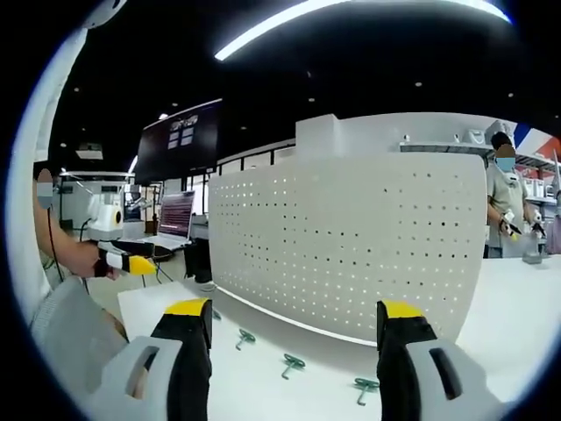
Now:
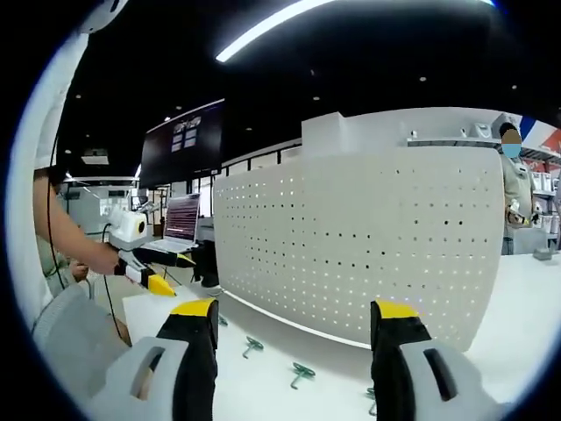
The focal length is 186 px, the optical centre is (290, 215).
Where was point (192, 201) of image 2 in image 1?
[186, 198]
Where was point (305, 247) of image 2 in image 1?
[296, 244]
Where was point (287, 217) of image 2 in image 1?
[279, 216]
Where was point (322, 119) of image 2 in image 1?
[316, 121]
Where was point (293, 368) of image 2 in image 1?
[283, 359]
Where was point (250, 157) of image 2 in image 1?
[243, 156]
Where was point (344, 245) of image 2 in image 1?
[333, 242]
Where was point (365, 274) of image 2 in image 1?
[353, 270]
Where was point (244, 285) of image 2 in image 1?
[237, 280]
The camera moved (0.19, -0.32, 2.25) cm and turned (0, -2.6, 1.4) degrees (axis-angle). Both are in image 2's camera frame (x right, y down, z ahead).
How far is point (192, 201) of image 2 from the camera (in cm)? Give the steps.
Same point in image 1: (186, 198)
Lens distortion: too large to triangulate
Depth by eye ≈ 80.3 cm
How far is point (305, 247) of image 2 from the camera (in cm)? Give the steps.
Same point in image 1: (296, 244)
Lens distortion: small
Without the rotation = (296, 244) rotated by (0, 2.6, -1.4) degrees = (305, 244)
Disparity in y = 244 − 247 = -3 px, too small to triangulate
Depth by eye ≈ 35.9 cm
